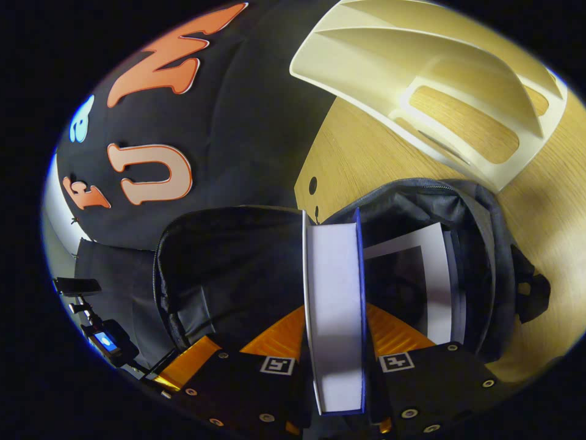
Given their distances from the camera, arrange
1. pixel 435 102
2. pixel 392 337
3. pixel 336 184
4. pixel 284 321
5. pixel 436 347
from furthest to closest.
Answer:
pixel 336 184 → pixel 435 102 → pixel 284 321 → pixel 392 337 → pixel 436 347

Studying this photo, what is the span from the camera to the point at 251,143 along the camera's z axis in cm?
51.9

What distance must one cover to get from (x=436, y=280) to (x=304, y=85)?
0.531 m

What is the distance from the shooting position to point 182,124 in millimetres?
398

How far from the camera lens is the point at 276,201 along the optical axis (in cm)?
77.2

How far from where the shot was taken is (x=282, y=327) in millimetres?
107

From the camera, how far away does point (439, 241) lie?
0.142 meters

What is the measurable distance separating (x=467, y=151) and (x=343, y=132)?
0.309 m

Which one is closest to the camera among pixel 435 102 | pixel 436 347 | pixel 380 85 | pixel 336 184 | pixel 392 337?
pixel 436 347

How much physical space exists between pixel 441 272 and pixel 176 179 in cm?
69.8

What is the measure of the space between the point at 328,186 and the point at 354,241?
1.177ft

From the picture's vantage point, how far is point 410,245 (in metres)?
0.177

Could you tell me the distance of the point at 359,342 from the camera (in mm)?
93

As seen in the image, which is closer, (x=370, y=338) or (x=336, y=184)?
(x=370, y=338)

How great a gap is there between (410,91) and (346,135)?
0.653 ft

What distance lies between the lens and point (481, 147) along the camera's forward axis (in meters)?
0.118

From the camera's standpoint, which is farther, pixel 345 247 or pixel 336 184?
pixel 336 184

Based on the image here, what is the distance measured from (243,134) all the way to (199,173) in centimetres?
20.4

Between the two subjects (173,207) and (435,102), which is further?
(173,207)

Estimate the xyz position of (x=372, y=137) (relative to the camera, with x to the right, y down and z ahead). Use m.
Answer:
(0.136, -0.171, 0.302)

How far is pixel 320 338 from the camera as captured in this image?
10.0 centimetres

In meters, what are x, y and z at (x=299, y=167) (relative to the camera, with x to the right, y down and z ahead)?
(0.017, -0.203, 0.645)

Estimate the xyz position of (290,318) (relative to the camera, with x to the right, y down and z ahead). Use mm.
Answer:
(-4, 76, 119)
